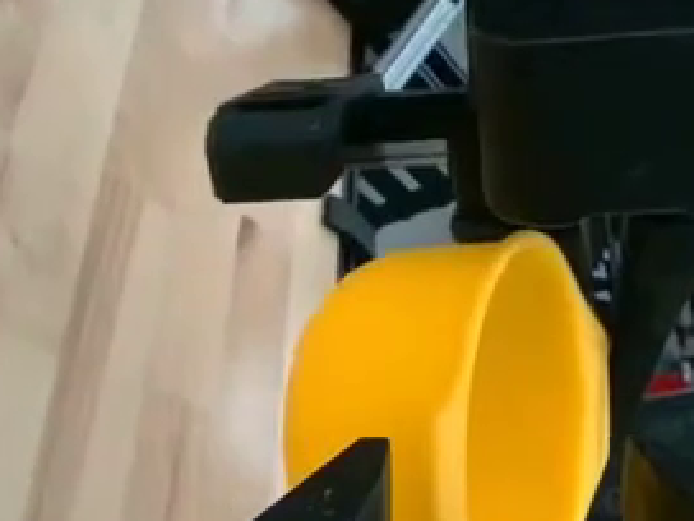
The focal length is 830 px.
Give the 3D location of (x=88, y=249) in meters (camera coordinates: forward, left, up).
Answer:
(0.408, 0.121, 0.004)

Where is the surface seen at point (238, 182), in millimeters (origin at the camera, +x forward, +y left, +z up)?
(187, 23, 17)

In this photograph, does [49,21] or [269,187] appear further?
[49,21]

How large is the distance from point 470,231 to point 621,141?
0.058m

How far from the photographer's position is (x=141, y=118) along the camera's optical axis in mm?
468

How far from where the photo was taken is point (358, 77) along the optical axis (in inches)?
7.96

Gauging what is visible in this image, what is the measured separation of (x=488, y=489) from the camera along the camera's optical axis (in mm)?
171

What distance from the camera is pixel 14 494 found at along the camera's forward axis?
335 millimetres

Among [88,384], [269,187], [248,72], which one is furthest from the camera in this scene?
[248,72]

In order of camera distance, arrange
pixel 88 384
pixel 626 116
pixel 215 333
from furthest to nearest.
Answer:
1. pixel 215 333
2. pixel 88 384
3. pixel 626 116

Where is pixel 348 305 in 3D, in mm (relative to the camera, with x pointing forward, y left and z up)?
(138, -1, -8)

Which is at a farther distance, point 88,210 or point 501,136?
point 88,210

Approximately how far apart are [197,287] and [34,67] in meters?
0.132

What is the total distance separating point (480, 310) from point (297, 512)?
5.7cm

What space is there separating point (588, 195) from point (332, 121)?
2.68 inches

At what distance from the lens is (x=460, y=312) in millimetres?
129

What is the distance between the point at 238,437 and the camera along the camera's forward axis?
1.464 ft

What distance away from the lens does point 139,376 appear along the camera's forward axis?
406 mm

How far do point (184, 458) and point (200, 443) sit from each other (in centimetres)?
1.3

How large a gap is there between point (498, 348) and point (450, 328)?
50 millimetres

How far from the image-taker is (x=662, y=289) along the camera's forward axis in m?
0.186

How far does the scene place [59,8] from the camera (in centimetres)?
44.6

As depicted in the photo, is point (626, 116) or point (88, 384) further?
point (88, 384)
